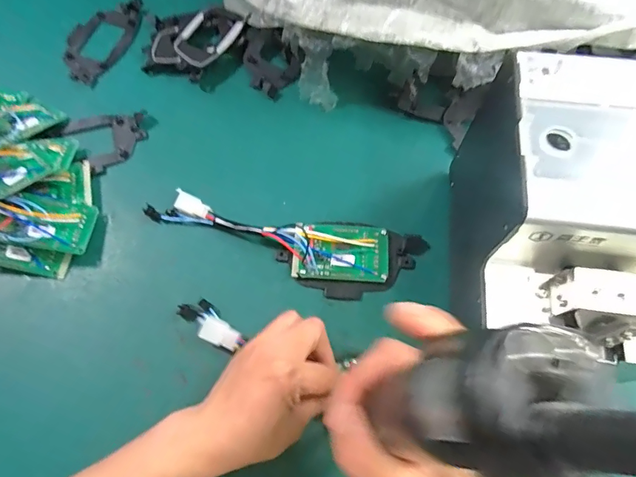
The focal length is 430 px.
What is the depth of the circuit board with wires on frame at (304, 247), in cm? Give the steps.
Endpoints: (143, 212), (416, 263)
Actual span: about 24.1 cm
Span in pixels = sqrt((416 - 143)^2 + (263 - 212)^2) = 278 px
Depth = focal length * actual span / span in pixels = 430 * 24.1 / 278 = 37.3 cm
